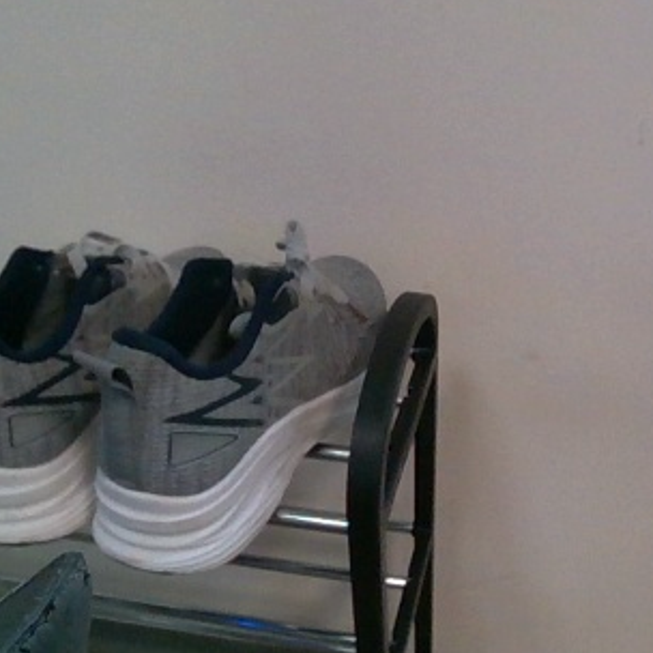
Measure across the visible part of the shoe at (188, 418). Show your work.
Real span ≈ 17.7 cm
Endpoints: (96, 540), (308, 261)
Apparent span = √((308 − 96)² + (540 − 261)²) = 350 px
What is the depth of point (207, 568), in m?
0.391
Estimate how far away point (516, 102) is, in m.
0.514
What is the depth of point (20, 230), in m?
0.634
